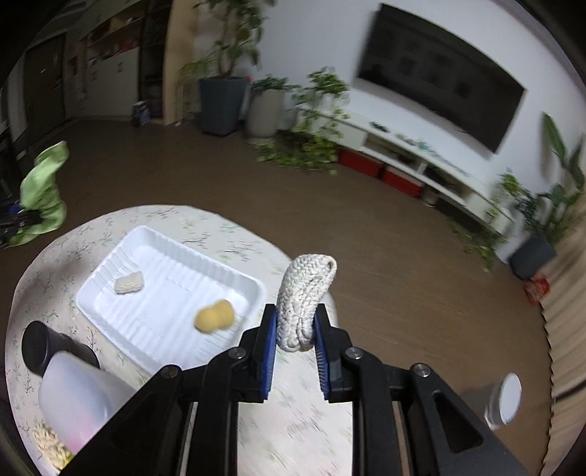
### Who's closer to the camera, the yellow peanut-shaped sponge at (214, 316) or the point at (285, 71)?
yellow peanut-shaped sponge at (214, 316)

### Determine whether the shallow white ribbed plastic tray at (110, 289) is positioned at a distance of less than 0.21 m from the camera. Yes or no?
No

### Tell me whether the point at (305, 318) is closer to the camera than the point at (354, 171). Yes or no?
Yes

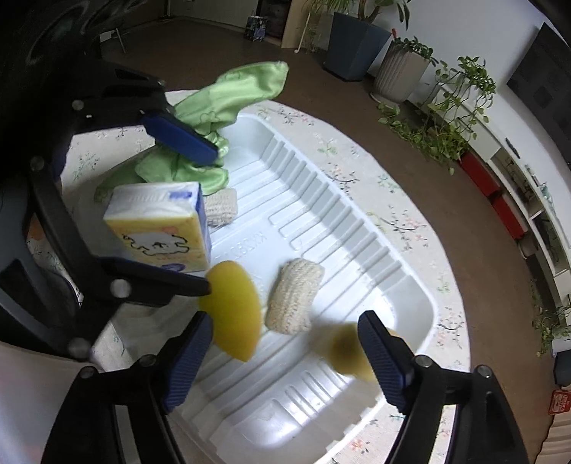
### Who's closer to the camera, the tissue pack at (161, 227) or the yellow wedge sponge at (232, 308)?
tissue pack

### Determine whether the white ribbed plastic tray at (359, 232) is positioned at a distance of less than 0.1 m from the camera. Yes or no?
No

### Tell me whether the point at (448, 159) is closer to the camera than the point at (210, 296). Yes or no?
No

